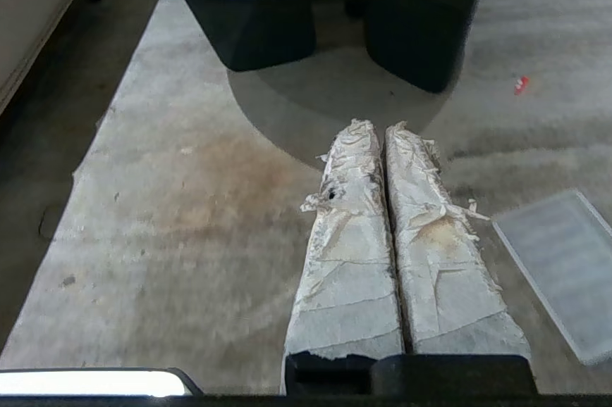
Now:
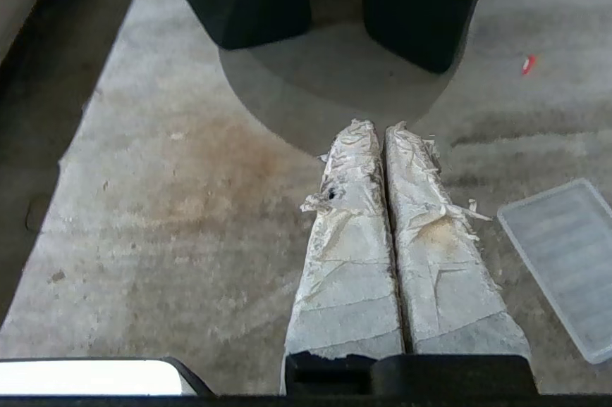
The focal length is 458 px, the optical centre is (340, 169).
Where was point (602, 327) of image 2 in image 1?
[595, 330]
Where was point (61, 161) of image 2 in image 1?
[75, 173]
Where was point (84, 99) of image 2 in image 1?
[99, 116]
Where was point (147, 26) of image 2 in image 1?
[159, 49]
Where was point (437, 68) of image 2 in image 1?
[434, 88]
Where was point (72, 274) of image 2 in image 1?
[82, 279]
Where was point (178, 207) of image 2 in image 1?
[186, 216]
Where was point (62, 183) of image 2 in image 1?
[75, 194]
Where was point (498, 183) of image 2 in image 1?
[494, 194]
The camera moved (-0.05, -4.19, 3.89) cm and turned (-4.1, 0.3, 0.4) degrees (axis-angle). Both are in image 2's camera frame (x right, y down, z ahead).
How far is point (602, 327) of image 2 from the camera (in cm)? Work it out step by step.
In image 1: (595, 330)
Lens distortion: small
Corrected for the turn = (595, 330) rotated by (4.1, -0.3, -0.4) degrees = (587, 292)
Shift in y = 292 - 327 = -35 px
Pixels from centre = 292 - 169 = 123 px
Depth = (focal length * move down - pixels from centre * move ahead) / shift = (458 * (-4.19) - 123 * 3.89) / (-35) = (-1919.02 - 478.47) / (-35) = -2397.49 / (-35) = 68.5 cm
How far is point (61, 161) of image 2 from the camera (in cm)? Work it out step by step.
In image 1: (75, 173)
Lens distortion: small
Corrected for the turn = (75, 173) rotated by (4.1, -0.3, -0.4) degrees = (71, 142)
Shift in y = 142 - 161 = -19 px
Pixels from centre = 142 - 169 = -27 px
Depth = (focal length * move down - pixels from centre * move ahead) / shift = (458 * (-4.19) - (-27) * 3.89) / (-19) = (-1919.02 - (-105.03)) / (-19) = -1813.99 / (-19) = 95.5 cm
